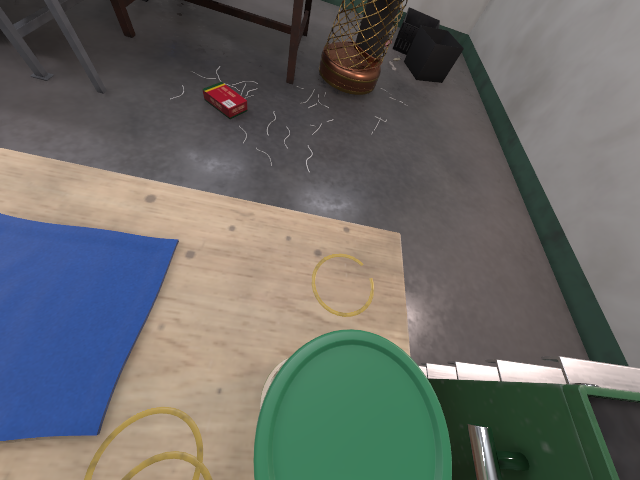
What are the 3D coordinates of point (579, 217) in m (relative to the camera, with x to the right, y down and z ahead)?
(1.730, -0.150, 1.595)

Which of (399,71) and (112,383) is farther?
(399,71)

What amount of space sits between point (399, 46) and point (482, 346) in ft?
10.658

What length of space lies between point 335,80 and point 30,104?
204.1 centimetres

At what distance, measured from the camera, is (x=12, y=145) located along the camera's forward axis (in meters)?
1.251

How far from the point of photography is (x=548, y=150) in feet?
6.178

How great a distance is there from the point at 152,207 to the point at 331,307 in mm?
260

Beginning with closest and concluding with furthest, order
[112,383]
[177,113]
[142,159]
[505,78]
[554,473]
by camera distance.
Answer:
1. [112,383]
2. [554,473]
3. [142,159]
4. [177,113]
5. [505,78]

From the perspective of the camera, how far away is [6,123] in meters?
1.303

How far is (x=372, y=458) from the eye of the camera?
0.319 feet

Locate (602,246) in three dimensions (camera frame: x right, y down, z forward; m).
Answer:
(1.713, 0.039, 1.451)

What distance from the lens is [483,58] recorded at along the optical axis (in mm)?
2851

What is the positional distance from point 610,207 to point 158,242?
89.84 inches

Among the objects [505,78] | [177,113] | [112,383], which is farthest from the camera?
[505,78]

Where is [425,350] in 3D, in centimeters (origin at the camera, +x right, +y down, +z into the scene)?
(53.7, 56.2, 121.8)

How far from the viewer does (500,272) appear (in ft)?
5.168

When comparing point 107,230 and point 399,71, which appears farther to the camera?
point 399,71

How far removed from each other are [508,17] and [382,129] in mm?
2161

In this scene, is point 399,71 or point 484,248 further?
point 399,71

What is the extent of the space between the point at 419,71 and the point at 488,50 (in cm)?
102.0

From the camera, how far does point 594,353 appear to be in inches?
54.78

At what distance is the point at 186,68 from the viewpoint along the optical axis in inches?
73.05

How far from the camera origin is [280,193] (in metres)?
1.486
